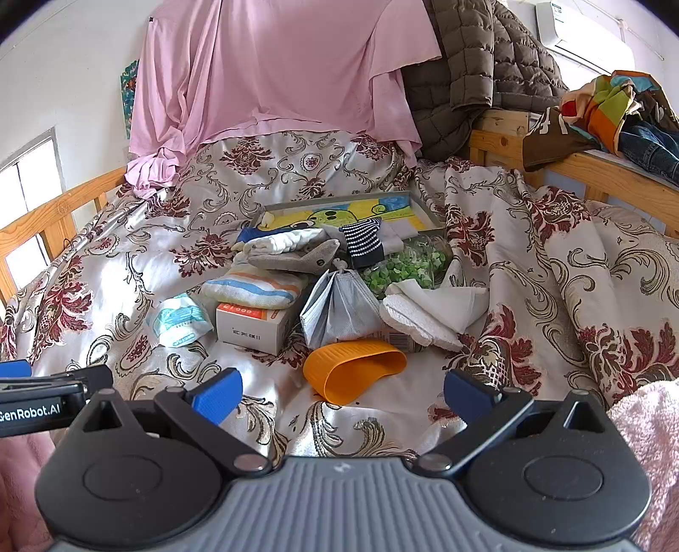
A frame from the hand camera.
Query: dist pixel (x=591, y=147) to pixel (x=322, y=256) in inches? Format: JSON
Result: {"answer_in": 22}
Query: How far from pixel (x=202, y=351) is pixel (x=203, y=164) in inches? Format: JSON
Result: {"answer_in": 27}
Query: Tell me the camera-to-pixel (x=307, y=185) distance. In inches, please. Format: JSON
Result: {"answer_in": 30}
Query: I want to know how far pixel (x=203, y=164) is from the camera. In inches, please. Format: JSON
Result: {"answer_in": 32}
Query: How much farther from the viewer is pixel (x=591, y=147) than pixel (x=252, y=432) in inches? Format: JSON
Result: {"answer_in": 7}
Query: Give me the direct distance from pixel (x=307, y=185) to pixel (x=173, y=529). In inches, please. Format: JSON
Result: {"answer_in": 31}
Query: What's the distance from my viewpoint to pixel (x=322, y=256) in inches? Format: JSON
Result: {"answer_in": 14}
